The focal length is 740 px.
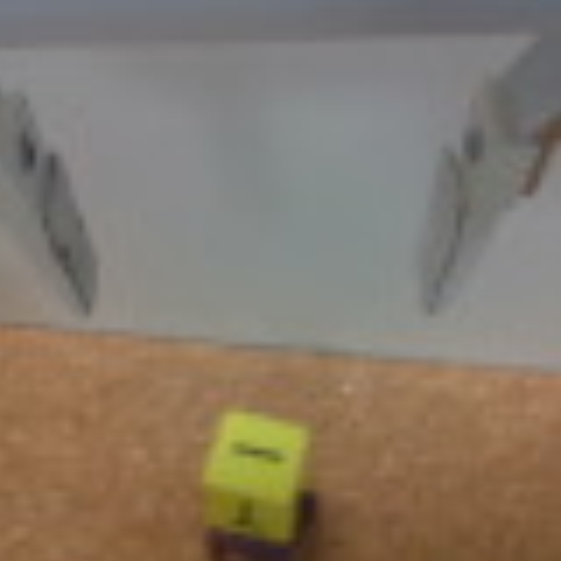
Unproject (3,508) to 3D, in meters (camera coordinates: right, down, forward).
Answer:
(-0.126, 0.104, 0.339)

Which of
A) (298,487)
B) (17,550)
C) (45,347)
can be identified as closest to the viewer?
(298,487)

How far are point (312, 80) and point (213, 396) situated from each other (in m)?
0.175

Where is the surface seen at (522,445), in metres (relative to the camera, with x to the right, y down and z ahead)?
(0.117, 0.080, 0.360)

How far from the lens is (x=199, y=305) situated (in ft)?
1.260

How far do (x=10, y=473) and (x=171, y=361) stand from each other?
0.095m

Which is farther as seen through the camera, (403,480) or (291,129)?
(403,480)

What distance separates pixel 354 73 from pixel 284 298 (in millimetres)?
131

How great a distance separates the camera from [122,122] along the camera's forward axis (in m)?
0.308

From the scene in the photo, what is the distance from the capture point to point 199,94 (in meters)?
0.292

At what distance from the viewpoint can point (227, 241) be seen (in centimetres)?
34.9

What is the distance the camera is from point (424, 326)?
369mm

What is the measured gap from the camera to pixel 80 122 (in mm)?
311

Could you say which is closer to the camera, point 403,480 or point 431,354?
point 403,480

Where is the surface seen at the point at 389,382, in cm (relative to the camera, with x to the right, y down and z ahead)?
(5.7, 5.3, 38.6)

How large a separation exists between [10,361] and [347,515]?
0.635 ft

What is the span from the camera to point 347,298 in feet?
1.191

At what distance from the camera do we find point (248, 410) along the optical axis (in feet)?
1.228

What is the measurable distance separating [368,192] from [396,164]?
19 mm

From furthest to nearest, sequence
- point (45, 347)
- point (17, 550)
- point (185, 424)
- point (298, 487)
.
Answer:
point (45, 347) > point (185, 424) > point (17, 550) > point (298, 487)

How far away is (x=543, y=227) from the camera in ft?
1.034

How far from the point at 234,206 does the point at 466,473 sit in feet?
0.545

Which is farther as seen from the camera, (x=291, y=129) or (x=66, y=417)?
(x=66, y=417)
